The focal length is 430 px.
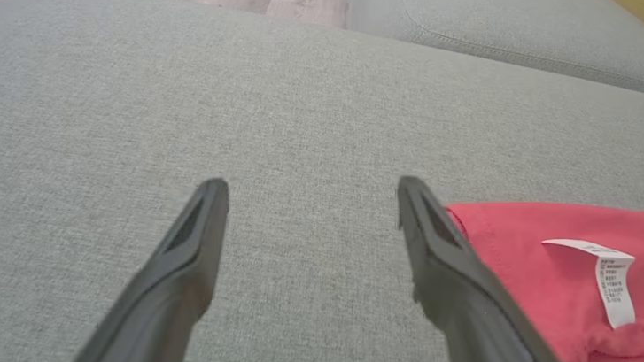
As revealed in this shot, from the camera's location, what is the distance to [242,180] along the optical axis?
24.0 centimetres

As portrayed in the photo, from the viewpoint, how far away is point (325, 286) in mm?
206

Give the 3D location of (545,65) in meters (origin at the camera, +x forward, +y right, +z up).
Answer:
(0.629, 0.328, 0.170)

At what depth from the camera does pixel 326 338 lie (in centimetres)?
19.0

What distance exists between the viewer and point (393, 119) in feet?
1.02

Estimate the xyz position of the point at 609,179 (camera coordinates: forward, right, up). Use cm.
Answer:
(30.5, 20.2, 0.1)

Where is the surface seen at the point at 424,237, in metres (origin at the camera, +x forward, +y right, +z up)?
(0.088, 0.021, -0.011)

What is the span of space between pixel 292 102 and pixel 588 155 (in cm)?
22.3

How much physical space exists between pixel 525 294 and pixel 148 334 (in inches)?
7.88

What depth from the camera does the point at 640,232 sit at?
0.826ft

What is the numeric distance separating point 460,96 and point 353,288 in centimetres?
21.6

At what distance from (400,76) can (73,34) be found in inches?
10.68

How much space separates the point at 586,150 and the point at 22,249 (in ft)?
1.20

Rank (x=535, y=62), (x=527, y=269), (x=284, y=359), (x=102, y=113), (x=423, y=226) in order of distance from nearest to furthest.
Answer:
(x=423, y=226), (x=284, y=359), (x=527, y=269), (x=102, y=113), (x=535, y=62)

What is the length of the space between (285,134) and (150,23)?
0.20 metres

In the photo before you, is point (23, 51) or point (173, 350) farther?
point (23, 51)

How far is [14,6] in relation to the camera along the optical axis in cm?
37.0

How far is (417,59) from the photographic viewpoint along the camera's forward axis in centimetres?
41.1

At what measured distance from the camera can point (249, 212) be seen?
226 mm

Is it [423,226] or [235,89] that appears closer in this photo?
[423,226]

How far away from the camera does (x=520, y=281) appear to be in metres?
0.22

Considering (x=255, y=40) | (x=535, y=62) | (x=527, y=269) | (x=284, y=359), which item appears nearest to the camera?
(x=284, y=359)

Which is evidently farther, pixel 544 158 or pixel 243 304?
pixel 544 158
